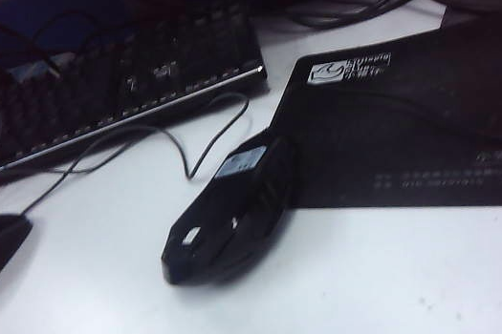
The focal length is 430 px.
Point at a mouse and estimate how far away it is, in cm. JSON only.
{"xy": [225, 230], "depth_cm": 23.1}
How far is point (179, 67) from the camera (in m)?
0.42
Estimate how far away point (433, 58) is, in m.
0.37
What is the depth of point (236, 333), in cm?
23.7
